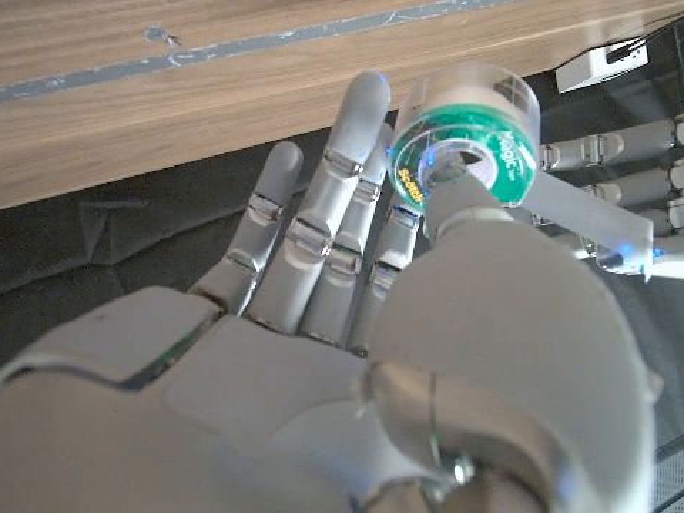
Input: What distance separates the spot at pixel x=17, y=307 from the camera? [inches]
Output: 18.3 in
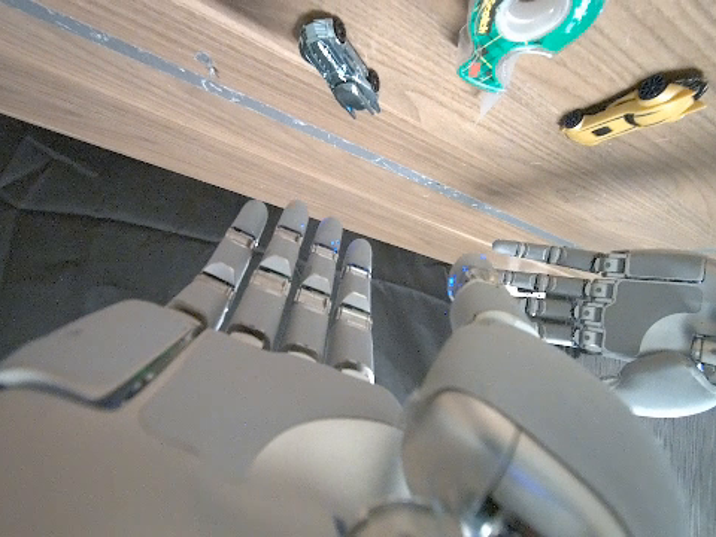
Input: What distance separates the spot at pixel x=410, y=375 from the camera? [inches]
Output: 27.8 in
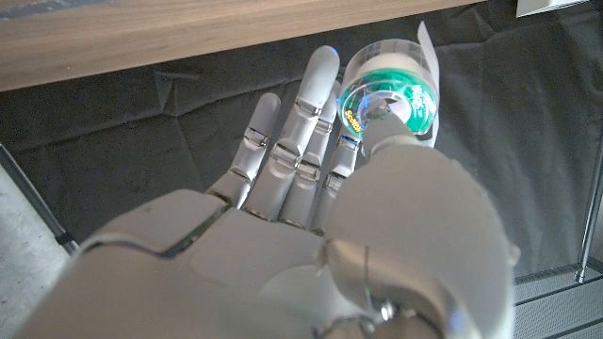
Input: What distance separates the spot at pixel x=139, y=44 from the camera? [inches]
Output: 13.0 in
